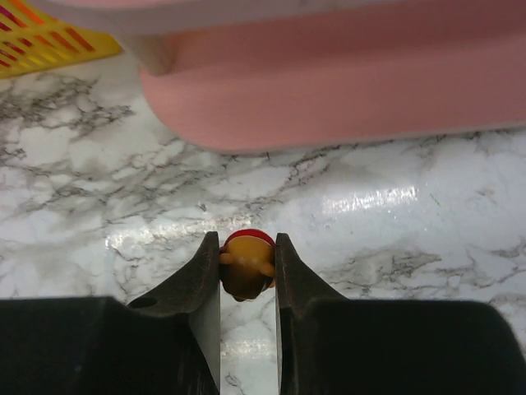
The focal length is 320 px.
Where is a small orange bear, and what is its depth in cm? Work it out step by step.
Pixel: (246, 267)
Edge pixels: (247, 230), (247, 299)
Apparent size = 299 - 230 = 69 px
True size ~ 3.0 cm
Depth = focal length * true size / apparent size = 320 * 3.0 / 69 = 13.9 cm
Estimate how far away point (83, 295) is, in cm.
29.9
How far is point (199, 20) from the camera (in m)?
0.11
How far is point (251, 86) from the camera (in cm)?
27.3
